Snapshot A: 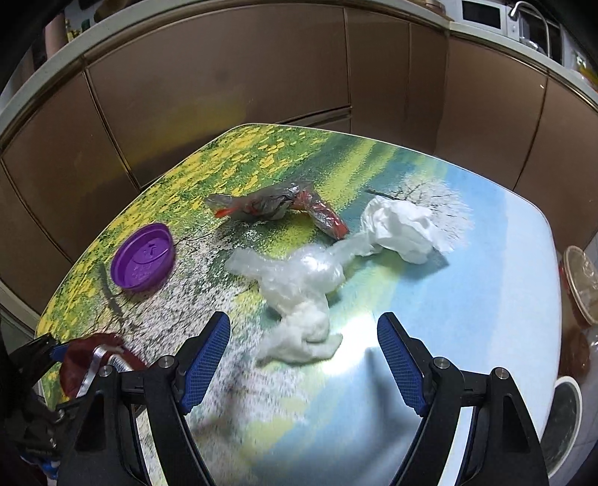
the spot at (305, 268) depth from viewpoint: 146 mm.
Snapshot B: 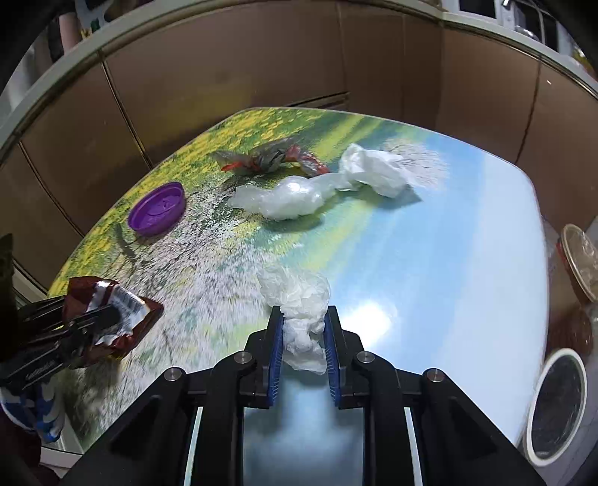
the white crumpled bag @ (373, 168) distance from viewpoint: 188 mm.
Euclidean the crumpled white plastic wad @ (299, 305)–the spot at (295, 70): 585 mm.
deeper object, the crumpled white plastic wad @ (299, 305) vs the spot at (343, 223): The spot at (343, 223).
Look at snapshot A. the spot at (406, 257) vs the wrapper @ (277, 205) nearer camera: The spot at (406, 257).
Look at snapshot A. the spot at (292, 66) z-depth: 385 mm.
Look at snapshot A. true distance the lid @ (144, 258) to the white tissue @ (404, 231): 255 mm.
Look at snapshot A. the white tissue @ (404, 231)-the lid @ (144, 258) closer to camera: The white tissue.
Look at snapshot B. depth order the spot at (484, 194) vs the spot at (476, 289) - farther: The spot at (484, 194).
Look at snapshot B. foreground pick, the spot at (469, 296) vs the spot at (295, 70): The spot at (469, 296).
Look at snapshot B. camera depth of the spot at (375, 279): 157 mm.
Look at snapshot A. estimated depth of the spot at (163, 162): 380 mm.
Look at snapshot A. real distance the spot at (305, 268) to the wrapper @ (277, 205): 79 mm.
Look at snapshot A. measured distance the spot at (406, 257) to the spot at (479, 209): 136 mm.
